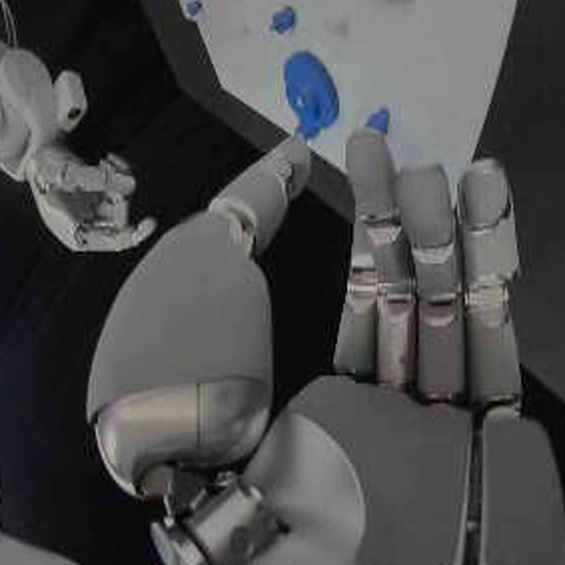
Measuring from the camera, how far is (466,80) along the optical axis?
0.108m

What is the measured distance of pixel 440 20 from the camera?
0.095 metres

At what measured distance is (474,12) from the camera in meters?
0.079

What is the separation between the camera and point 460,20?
87 millimetres
